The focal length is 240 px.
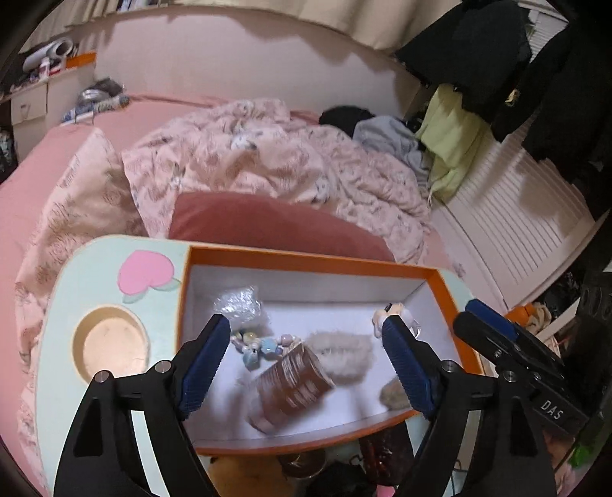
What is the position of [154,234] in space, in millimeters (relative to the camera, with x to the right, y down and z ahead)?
(-298, -43, 399)

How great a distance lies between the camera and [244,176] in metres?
0.447

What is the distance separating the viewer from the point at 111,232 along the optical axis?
0.709 feet

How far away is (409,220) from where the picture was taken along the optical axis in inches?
31.99

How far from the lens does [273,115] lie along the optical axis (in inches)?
35.40

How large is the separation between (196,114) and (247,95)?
17.26 inches

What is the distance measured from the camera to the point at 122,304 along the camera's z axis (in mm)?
160

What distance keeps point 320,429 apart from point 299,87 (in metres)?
1.320

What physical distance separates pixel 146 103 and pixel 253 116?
0.617 m

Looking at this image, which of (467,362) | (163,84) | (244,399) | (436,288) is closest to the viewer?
(244,399)

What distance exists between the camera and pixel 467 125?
0.665 meters

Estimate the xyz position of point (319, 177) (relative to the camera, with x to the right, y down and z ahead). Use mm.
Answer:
(31, -169, 483)

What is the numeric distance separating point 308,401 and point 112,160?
1.047 ft

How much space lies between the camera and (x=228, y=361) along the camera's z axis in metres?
0.169

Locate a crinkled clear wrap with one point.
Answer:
[239, 306]

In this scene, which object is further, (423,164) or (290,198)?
(423,164)

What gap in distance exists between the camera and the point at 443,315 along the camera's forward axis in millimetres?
215

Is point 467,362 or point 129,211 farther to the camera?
point 129,211

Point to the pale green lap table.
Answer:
(65, 337)

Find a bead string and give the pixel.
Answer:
[260, 346]
